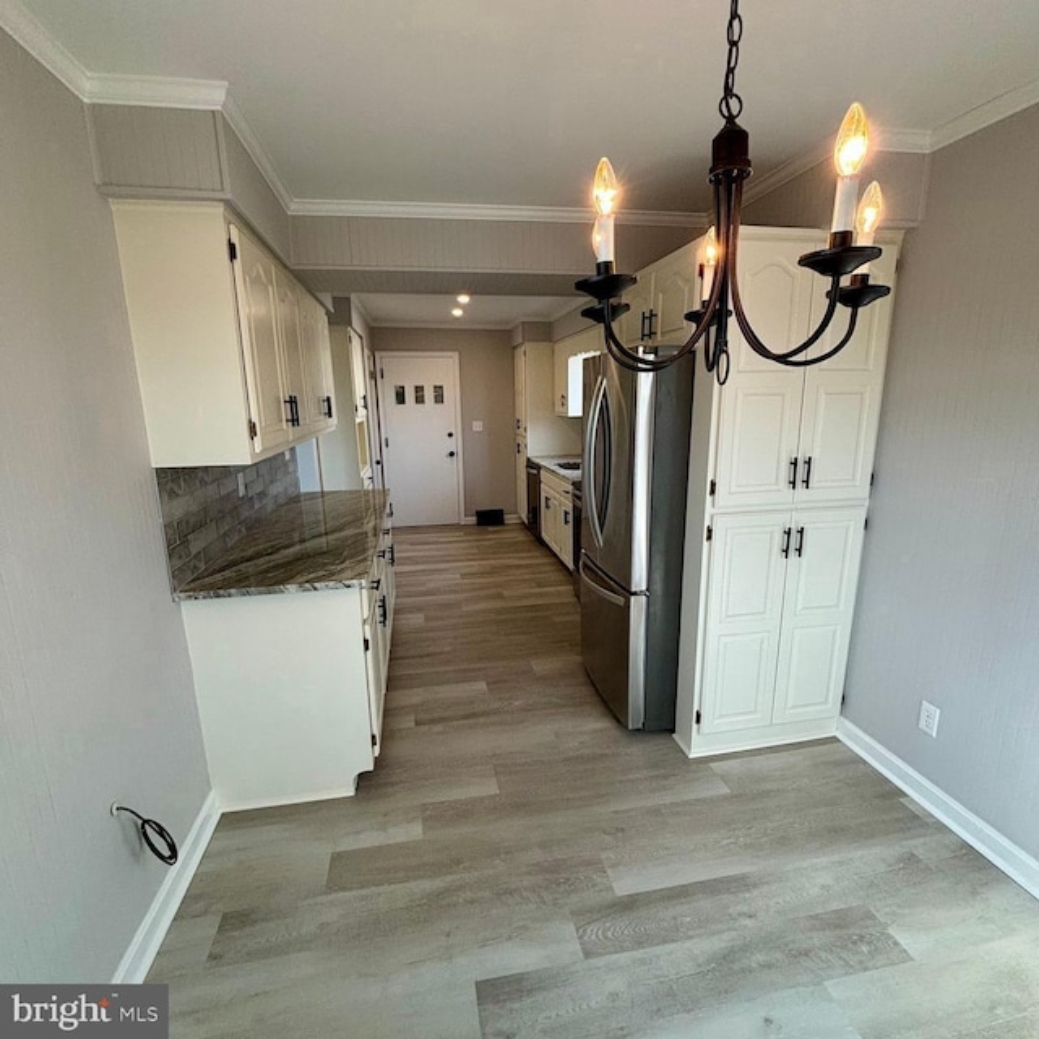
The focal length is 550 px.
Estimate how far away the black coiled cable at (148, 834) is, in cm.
163.4
